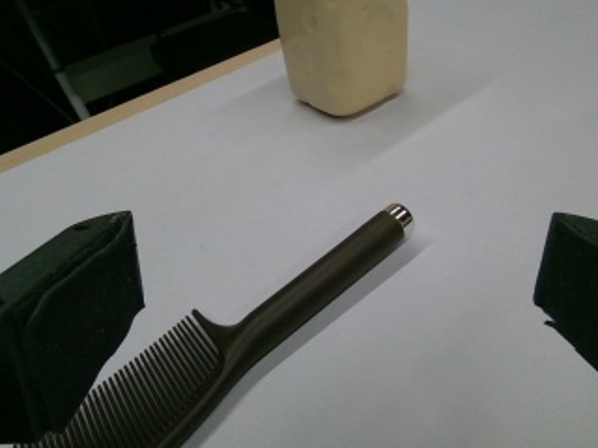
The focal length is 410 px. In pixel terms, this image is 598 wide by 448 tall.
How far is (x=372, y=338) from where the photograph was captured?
0.176 meters

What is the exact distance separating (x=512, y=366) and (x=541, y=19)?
42.1 cm

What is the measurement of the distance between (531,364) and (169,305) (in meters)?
0.167

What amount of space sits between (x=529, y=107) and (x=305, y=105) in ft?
0.582

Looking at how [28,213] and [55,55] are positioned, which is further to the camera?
[55,55]

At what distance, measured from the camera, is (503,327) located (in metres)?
0.170

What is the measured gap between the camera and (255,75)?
427 mm

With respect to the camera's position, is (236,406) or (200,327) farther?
(200,327)

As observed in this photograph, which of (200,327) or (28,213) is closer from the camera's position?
(200,327)

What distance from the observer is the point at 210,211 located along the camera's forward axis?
26.2 cm

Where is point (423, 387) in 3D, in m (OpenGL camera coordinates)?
(0.049, -0.064, -0.157)

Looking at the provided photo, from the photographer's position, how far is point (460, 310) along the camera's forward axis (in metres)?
0.179

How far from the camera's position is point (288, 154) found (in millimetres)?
300

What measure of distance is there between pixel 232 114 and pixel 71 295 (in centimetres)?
31.7

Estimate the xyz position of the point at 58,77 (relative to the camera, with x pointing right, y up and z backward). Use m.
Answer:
(-0.828, 0.507, -1.405)

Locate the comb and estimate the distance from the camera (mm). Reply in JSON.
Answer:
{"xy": [288, 301], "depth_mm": 181}

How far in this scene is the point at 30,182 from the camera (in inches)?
12.96

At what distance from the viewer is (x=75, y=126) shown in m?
0.445
